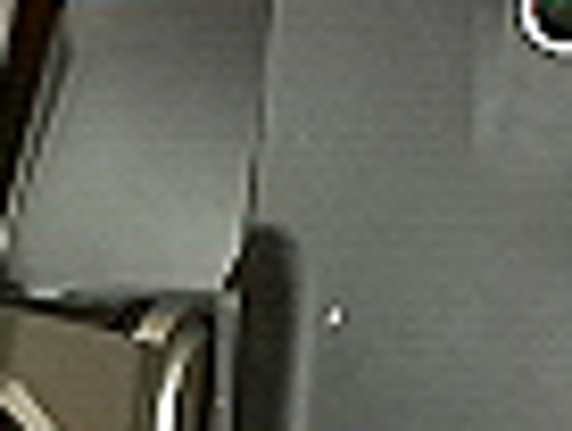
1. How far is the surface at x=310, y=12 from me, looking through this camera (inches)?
18.6 in or so.
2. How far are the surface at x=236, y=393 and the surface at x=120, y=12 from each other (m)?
About 0.300 m, straight-line.
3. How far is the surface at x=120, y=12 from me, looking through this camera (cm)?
Estimated at 55.2 cm.
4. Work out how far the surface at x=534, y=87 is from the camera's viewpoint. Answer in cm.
Depth: 42.9 cm.
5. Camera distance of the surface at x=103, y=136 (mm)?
I'd estimate 511 mm.
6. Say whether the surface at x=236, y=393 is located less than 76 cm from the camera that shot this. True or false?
True.
